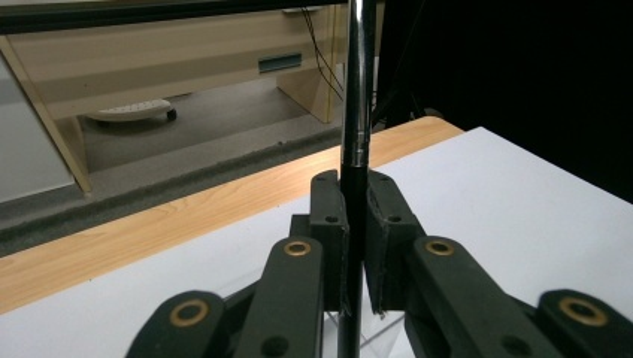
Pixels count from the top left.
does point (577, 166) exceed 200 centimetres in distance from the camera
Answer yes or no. No.
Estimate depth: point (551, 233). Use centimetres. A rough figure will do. About 37 centimetres from the camera.
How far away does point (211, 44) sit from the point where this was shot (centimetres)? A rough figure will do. I'd estimate 126 centimetres.
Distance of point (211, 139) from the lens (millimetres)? The depth is 1623 millimetres.
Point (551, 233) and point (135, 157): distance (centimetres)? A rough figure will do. approx 159 centimetres
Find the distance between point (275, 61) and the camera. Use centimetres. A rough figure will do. It's 146 centimetres away.
